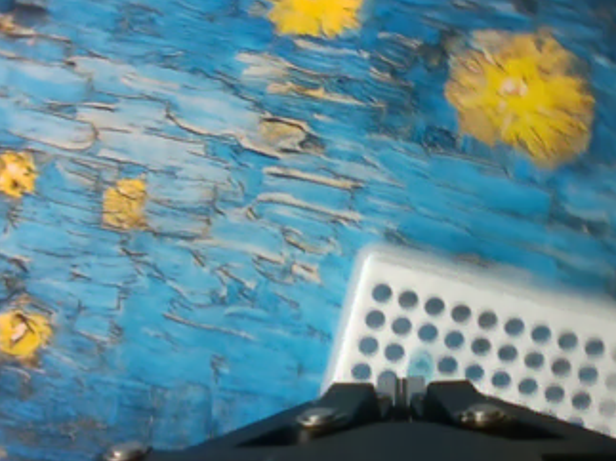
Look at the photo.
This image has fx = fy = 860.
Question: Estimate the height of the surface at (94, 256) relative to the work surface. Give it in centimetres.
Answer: 0.0 centimeters

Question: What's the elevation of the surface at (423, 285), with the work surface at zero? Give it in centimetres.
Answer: 5.4 centimeters

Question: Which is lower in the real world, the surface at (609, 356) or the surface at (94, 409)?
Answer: The surface at (94, 409)

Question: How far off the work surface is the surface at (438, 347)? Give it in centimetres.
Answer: 5.5 centimeters

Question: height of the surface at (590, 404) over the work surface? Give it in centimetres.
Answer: 5.6 centimeters

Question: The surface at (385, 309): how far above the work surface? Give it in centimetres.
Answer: 5.5 centimeters

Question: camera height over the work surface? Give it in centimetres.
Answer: 38.5 centimeters

